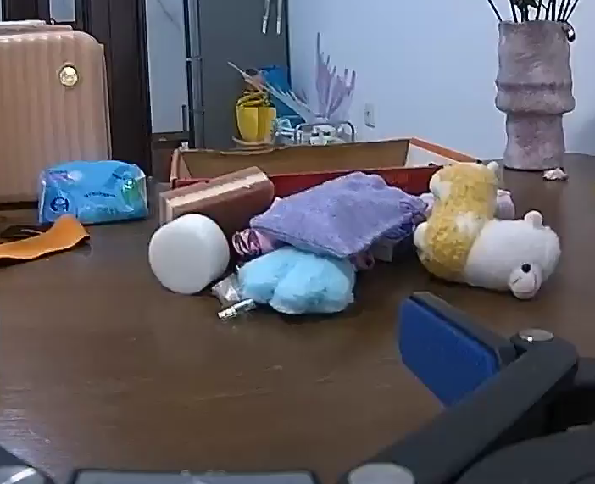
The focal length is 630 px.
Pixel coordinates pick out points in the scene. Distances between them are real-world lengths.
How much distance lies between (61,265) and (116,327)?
16.4cm

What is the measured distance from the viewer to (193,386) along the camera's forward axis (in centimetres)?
35.8

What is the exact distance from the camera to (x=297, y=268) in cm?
46.2

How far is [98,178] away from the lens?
0.722 metres

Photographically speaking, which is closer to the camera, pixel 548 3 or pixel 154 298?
pixel 154 298

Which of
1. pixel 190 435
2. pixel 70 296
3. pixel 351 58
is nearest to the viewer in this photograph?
pixel 190 435

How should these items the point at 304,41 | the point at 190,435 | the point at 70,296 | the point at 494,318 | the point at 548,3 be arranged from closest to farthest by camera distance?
the point at 190,435 → the point at 494,318 → the point at 70,296 → the point at 548,3 → the point at 304,41

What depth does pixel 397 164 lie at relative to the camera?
86.3cm

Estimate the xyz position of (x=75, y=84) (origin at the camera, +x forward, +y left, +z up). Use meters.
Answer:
(0.770, 0.288, 0.202)

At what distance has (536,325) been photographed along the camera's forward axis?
42.5cm

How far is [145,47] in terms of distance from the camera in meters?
4.773

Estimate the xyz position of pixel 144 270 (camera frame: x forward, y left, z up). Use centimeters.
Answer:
(55.9, 13.6, -2.7)

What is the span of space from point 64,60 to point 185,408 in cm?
58.7

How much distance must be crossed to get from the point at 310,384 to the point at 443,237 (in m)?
0.185

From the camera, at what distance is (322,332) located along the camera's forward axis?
0.432m

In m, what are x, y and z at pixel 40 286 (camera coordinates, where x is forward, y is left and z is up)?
(0.513, 0.218, -0.043)

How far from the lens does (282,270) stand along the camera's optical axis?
18.33 inches

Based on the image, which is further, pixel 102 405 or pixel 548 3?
pixel 548 3

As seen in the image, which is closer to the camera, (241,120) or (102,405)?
(102,405)

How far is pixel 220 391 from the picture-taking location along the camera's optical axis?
13.92 inches

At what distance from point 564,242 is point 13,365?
0.509 m

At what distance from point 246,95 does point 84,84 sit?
2.479 m

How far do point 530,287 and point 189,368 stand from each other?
0.838ft
